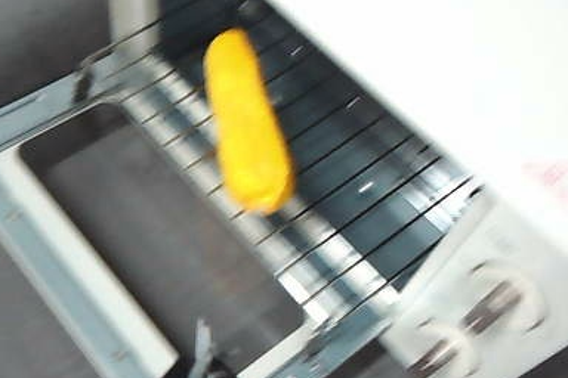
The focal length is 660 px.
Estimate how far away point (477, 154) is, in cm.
28.6
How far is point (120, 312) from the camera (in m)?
0.42
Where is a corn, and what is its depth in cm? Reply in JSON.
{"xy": [249, 142], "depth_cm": 38.8}
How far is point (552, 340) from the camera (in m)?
0.30
